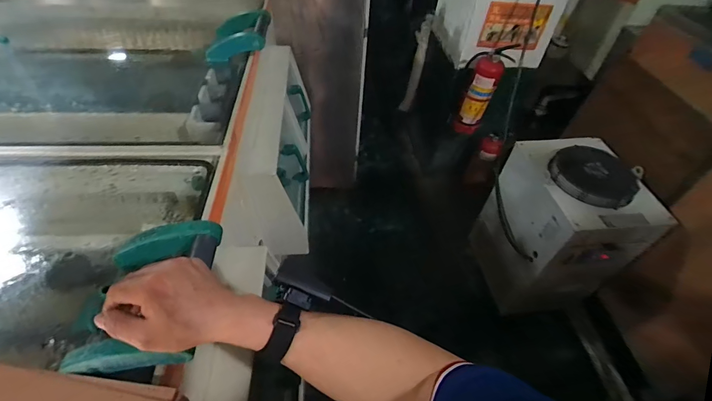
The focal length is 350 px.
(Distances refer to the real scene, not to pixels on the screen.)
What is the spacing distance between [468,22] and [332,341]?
67.62 inches

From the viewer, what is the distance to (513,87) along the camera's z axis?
1.663 meters

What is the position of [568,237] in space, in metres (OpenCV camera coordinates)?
(0.740, 0.131, 1.213)

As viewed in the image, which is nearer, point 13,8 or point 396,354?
point 396,354

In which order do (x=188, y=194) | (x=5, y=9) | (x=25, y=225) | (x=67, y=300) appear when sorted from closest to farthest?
(x=67, y=300) < (x=25, y=225) < (x=188, y=194) < (x=5, y=9)

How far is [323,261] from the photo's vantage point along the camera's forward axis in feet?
6.805

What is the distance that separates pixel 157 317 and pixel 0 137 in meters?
0.636

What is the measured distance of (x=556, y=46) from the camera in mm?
1893

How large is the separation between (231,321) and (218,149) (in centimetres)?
40.8

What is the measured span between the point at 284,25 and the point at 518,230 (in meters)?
1.291

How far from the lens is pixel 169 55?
94.6cm

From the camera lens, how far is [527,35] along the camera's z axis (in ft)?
5.340

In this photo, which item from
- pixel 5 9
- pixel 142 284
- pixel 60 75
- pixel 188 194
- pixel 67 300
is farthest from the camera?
pixel 5 9

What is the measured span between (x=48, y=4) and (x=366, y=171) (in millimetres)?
1663

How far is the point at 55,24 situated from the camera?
52.36 inches

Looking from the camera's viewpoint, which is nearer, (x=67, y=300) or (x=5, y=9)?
(x=67, y=300)

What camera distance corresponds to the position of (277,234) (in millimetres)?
1059

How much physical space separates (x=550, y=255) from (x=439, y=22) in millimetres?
1492

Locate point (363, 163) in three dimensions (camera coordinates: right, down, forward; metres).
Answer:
(0.052, -0.246, 2.282)

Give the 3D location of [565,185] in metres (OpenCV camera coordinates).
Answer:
(0.781, -0.054, 1.295)

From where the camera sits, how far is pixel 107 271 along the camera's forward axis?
0.516 metres

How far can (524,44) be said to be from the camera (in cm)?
165.6
